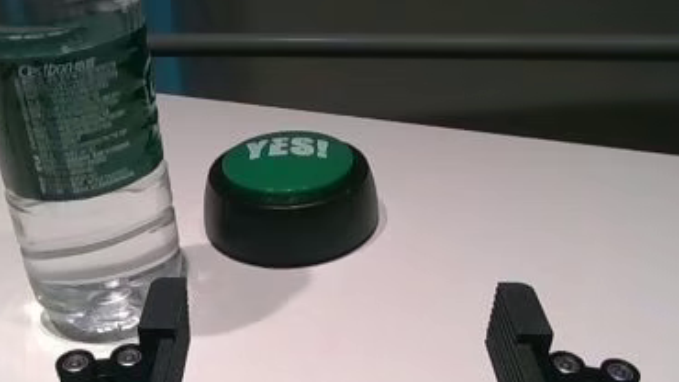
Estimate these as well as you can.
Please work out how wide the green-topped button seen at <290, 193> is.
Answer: approx. 8.1 cm
